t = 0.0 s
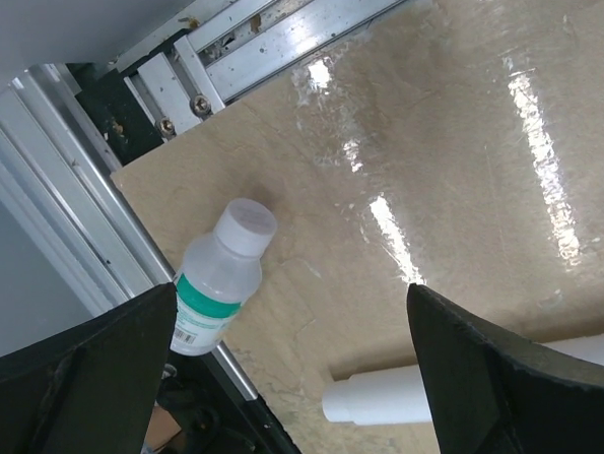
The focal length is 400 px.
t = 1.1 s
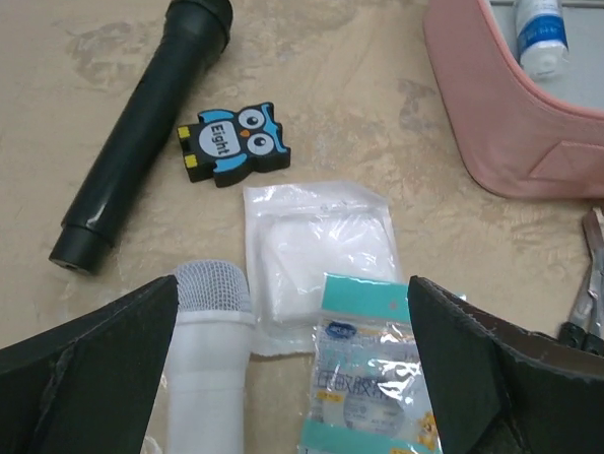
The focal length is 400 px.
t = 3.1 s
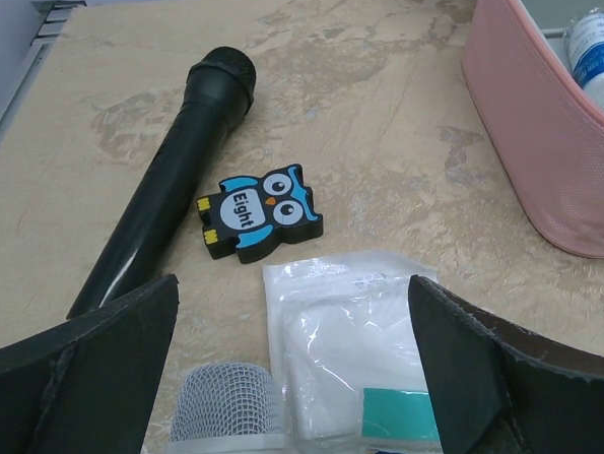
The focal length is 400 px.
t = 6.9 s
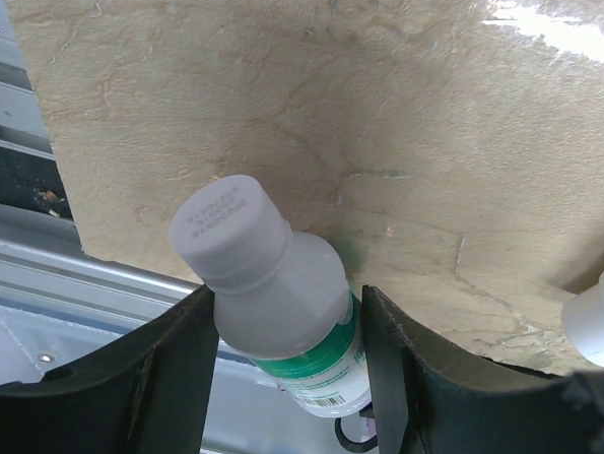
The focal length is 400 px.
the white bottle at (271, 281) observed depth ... 11 cm
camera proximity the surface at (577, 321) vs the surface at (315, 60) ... the surface at (315, 60)
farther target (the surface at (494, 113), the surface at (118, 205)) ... the surface at (118, 205)
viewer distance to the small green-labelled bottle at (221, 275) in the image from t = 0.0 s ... 21 cm
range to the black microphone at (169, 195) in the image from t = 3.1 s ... 23 cm
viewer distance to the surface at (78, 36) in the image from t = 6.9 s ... 10 cm
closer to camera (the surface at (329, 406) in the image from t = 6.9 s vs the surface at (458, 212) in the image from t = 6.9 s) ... the surface at (458, 212) in the image from t = 6.9 s
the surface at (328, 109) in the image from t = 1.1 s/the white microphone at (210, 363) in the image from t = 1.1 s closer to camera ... the white microphone at (210, 363) in the image from t = 1.1 s
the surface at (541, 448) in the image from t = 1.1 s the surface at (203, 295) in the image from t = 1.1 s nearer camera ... the surface at (541, 448) in the image from t = 1.1 s
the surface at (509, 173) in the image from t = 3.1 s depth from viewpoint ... 26 cm
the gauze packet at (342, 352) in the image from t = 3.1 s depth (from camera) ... 18 cm
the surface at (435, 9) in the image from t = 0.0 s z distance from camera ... 16 cm
